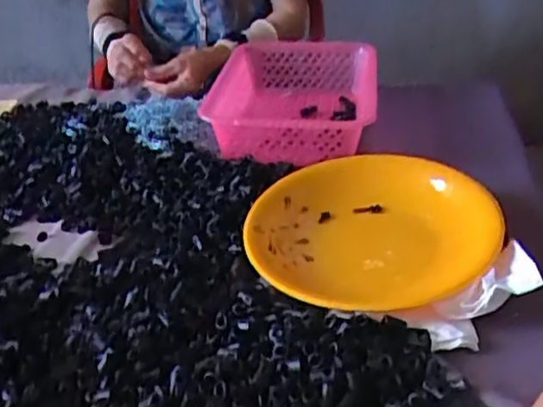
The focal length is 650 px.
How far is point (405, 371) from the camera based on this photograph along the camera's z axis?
19.64 inches

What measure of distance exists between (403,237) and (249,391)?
0.255m

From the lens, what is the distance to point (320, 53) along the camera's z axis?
3.377 ft

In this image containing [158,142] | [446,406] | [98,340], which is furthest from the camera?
[158,142]

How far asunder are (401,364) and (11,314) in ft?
1.104

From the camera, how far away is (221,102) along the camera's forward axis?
953 mm

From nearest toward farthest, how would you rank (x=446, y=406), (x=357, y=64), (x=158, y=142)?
(x=446, y=406) < (x=158, y=142) < (x=357, y=64)

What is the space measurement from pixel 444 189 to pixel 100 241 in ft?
1.209

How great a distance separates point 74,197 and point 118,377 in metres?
0.311

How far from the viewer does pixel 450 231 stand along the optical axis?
24.97 inches

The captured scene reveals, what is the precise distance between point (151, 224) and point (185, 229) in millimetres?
54

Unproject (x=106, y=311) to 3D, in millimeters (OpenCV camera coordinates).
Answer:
(-138, 91, 550)

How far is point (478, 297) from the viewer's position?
1.802 ft

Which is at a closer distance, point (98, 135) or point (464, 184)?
point (464, 184)

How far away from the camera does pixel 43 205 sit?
77.6 cm

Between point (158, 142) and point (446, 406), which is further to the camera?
point (158, 142)

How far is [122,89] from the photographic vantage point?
1053 mm

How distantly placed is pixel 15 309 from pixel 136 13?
703 mm

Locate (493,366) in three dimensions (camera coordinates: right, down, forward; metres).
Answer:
(0.177, 0.131, 0.515)

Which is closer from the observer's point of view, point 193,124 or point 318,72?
point 193,124

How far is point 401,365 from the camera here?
50.4cm

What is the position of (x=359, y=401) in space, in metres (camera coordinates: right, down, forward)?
(0.064, 0.144, 0.470)

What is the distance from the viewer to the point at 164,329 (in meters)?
0.541
